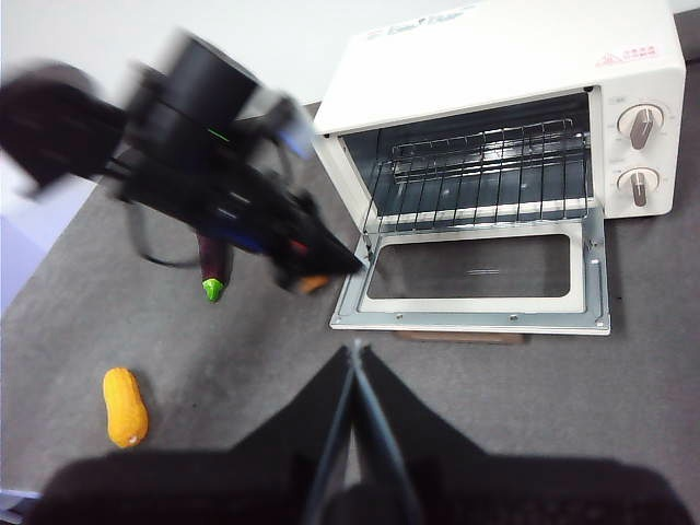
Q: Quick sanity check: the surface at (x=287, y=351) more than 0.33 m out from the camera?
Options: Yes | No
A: Yes
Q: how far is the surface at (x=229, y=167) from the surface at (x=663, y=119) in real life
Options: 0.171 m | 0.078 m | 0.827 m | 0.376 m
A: 0.376 m
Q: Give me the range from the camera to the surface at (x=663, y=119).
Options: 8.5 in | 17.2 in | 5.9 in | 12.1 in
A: 17.2 in
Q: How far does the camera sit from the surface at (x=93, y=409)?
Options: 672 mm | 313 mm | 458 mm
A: 672 mm
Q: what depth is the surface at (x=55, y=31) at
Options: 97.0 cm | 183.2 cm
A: 97.0 cm
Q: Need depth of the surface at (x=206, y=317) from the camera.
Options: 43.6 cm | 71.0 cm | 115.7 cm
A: 71.0 cm
